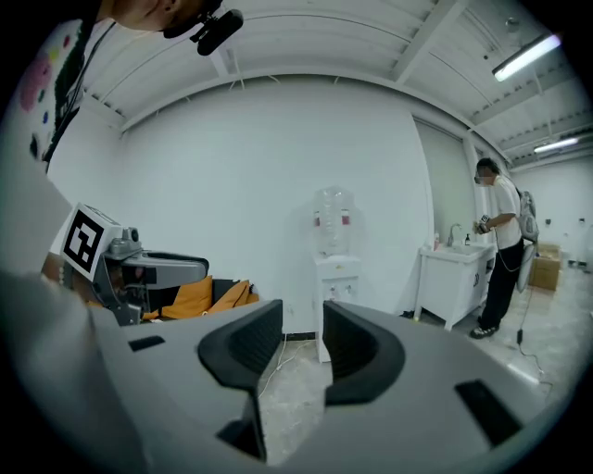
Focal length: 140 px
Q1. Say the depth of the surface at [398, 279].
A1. 116.7cm.

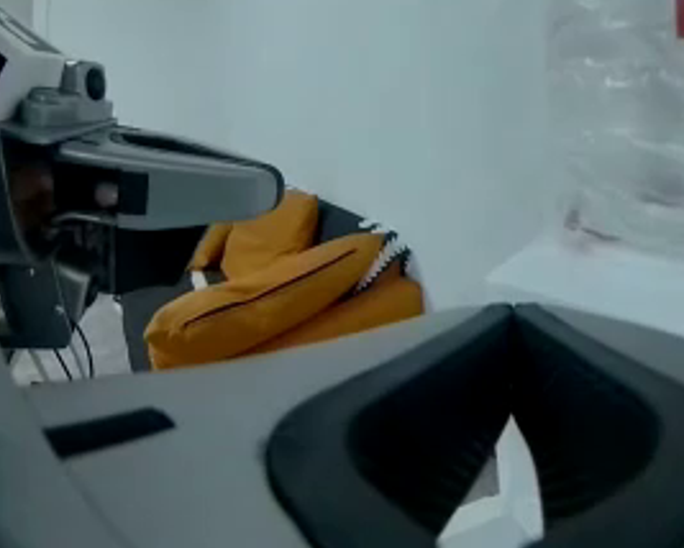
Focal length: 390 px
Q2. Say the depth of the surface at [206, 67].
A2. 216.7cm.

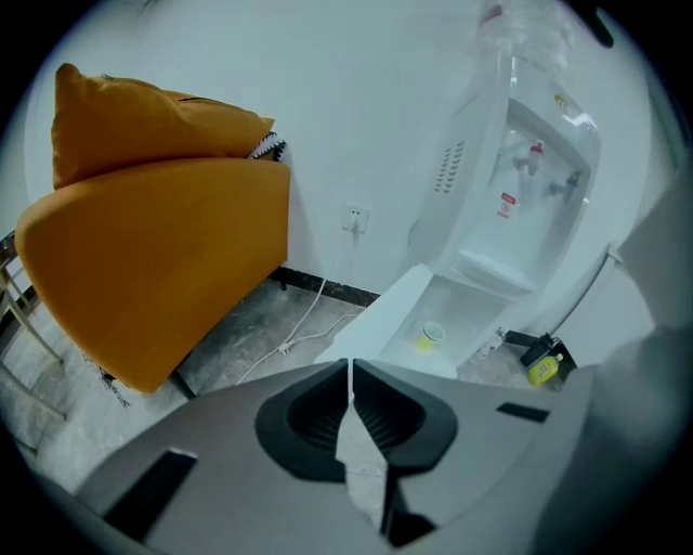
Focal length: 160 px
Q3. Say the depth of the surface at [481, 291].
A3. 28.2cm.

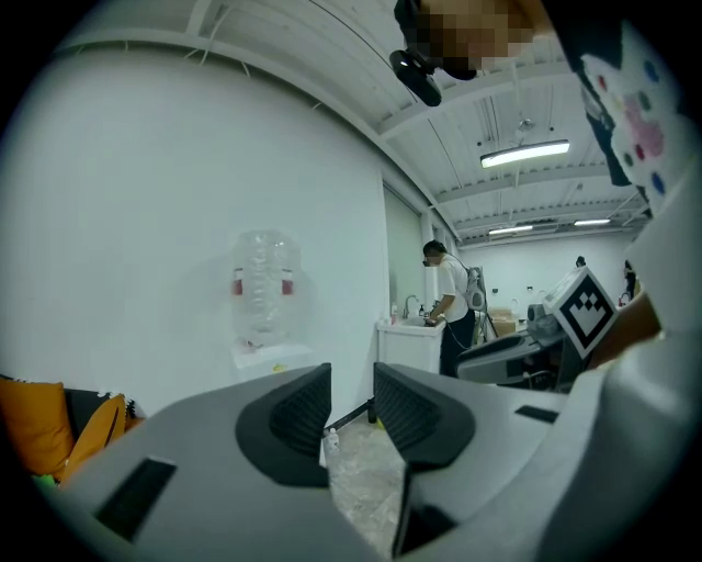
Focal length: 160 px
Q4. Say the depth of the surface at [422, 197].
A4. 265.8cm.

